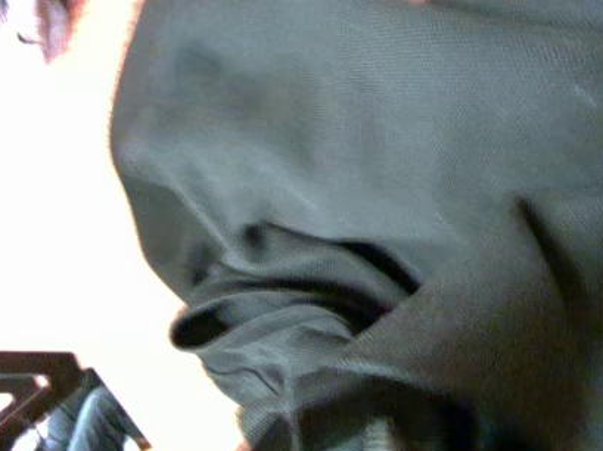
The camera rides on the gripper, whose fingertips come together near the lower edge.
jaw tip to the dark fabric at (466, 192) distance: 2.7 in
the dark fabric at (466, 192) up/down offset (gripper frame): up 1.5 in
